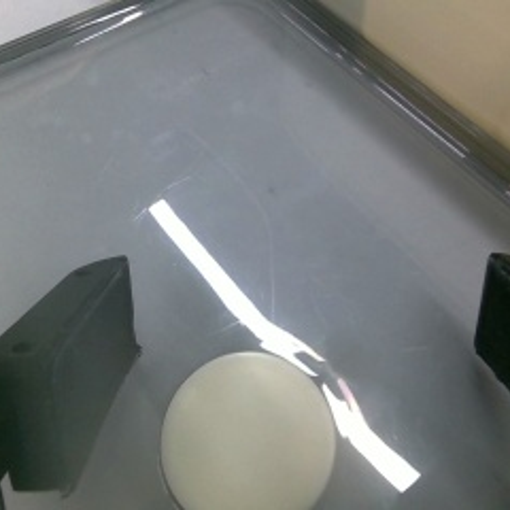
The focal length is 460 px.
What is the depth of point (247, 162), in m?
0.135
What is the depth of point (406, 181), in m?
0.131
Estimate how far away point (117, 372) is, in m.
0.083
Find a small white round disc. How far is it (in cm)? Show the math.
Position in the image: (247, 428)
Edges: (164, 431), (332, 431)
Apparent size = 332 - 164 = 168 px
True size ~ 3.4 cm
Distance = focal length * true size / apparent size = 460 * 3.4 / 168 = 9.3 cm
